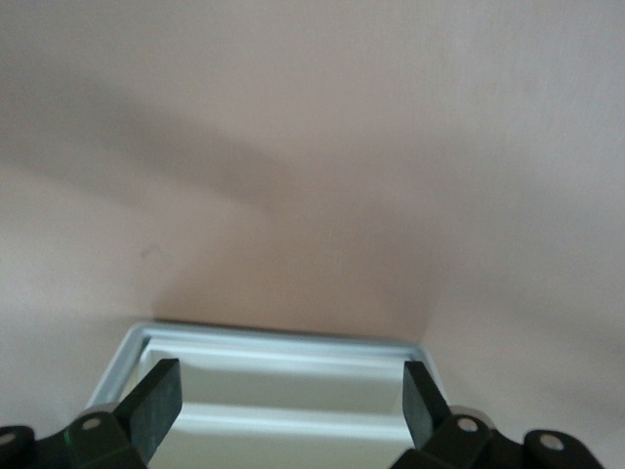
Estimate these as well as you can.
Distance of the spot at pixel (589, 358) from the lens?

roughly 39.5 centimeters

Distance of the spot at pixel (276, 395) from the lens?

roughly 39.1 centimeters

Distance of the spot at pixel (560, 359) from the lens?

roughly 39.5 centimeters

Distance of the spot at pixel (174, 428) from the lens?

roughly 29.4 centimeters

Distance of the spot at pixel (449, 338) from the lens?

roughly 38.0 centimeters

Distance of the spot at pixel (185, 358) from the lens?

roughly 35.4 centimeters

